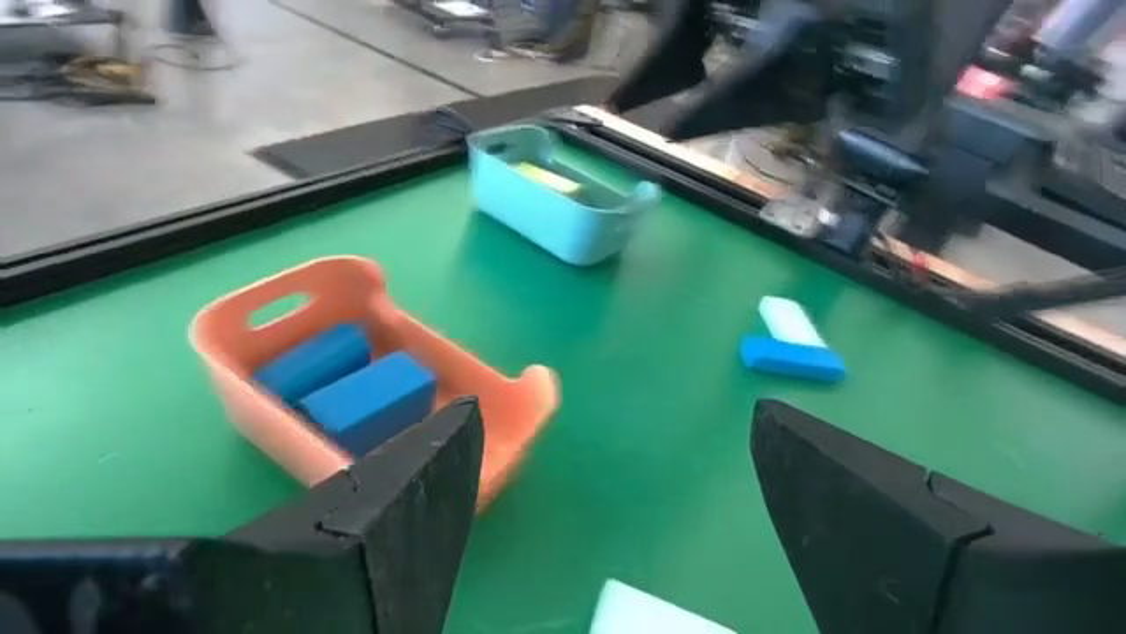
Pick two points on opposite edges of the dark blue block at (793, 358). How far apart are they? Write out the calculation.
True size ≈ 8.2 cm
Edges: (739, 349), (845, 368)
Size in the image = sqrt((845 - 739)^2 + (368 - 349)^2) = 108 px
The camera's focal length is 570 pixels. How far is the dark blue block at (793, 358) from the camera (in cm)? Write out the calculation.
Depth = focal length * true size / size in the image = 570 * 8.2 / 108 = 43.3 cm
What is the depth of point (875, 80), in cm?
25.0
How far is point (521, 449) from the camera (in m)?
0.26
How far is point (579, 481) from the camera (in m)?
0.31
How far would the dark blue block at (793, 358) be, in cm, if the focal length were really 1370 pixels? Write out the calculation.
Depth = focal length * true size / size in the image = 1370 * 8.2 / 108 = 104.0 cm
